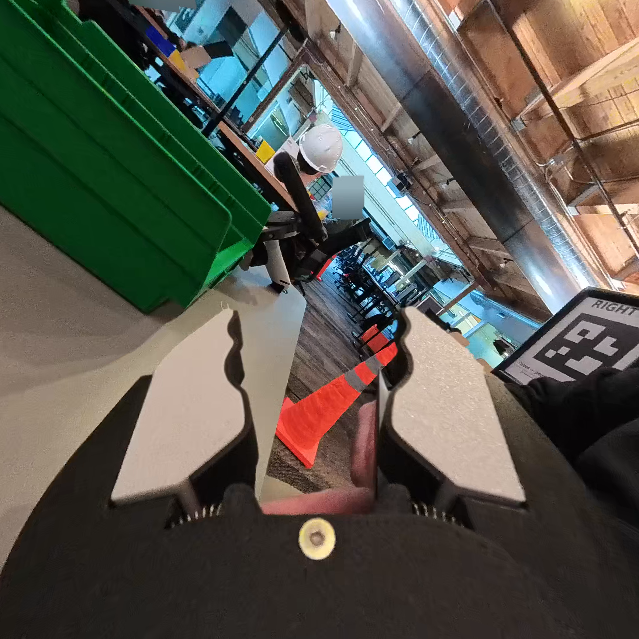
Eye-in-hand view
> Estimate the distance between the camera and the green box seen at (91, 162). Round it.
0.18 m.
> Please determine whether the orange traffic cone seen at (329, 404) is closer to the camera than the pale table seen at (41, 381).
No.
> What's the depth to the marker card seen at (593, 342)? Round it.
0.65 m.
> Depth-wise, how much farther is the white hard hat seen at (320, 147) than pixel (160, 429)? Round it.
1.40 m.
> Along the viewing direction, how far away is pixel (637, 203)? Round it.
2.92 m.
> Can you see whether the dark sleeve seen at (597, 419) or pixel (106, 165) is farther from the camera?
The dark sleeve seen at (597, 419).
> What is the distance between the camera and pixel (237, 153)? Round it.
1.66 m.
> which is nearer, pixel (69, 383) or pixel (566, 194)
Pixel (69, 383).
